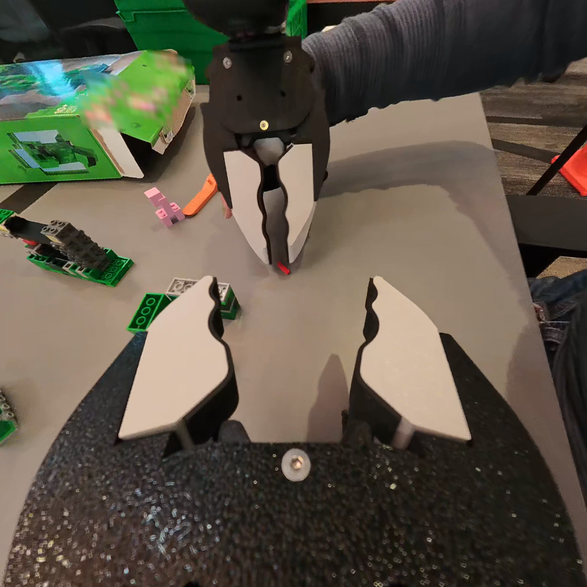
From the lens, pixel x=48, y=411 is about 7 inches away.
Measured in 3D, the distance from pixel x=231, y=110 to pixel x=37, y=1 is 47 inches.
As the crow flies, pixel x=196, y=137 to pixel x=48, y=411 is 15 inches.
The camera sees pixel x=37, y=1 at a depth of 29 inches.
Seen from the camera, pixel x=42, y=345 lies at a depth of 8 inches.
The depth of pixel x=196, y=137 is 15 inches.
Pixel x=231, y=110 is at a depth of 7 inches.
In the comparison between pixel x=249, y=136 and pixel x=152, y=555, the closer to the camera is pixel x=152, y=555.
